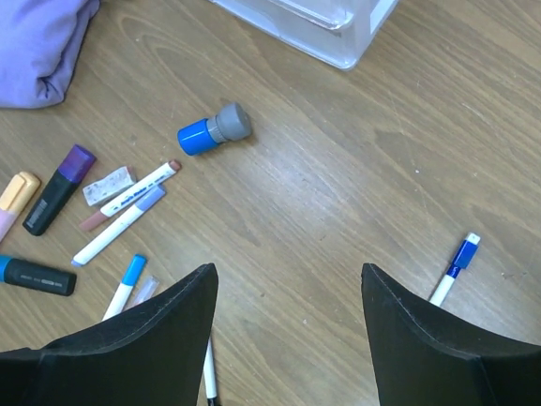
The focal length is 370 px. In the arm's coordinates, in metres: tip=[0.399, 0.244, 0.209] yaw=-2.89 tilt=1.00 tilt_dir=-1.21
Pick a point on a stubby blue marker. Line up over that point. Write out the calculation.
Stubby blue marker: at (467, 249)
Spot straight below the gripper: (333, 270)
Gap right in the picture ≈ 0.113 m
Gap up in the picture ≈ 0.015 m
Picture right, in the arm's axes = (cos(yaw), sin(yaw)) = (cos(-2.89), sin(-2.89)) = (-0.969, -0.249)
Picture up, in the arm's axes = (-sin(yaw), cos(yaw)) = (0.249, -0.969)
Move = gap right × picture right + gap up × picture up = 0.113 × (-0.969, -0.249) + 0.015 × (0.249, -0.969) = (-0.106, -0.043) m
New position = tip + move = (0.399, 0.244) + (-0.106, -0.043) = (0.293, 0.201) m
Length of the move = √((-0.106)² + (-0.043)²) = 0.114 m
Lined up before the move (within 0.02 m)? 0.114 ≥ 0.02, so no
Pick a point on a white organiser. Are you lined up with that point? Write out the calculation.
White organiser: at (334, 29)
Spot straight below the gripper: (333, 270)
Gap right in the picture ≈ 0.013 m
Gap up in the picture ≈ 0.182 m
Picture right, in the arm's axes = (cos(yaw), sin(yaw)) = (cos(-2.89), sin(-2.89)) = (-0.969, -0.249)
Picture up, in the arm's axes = (-sin(yaw), cos(yaw)) = (0.249, -0.969)
Move = gap right × picture right + gap up × picture up = 0.013 × (-0.969, -0.249) + 0.182 × (0.249, -0.969) = (0.033, -0.180) m
New position = tip + move = (0.399, 0.244) + (0.033, -0.180) = (0.432, 0.064) m
Length of the move = √(0.033² + (-0.180)²) = 0.183 m
Lined up (within 0.02 m)? 0.183 ≥ 0.02, so no
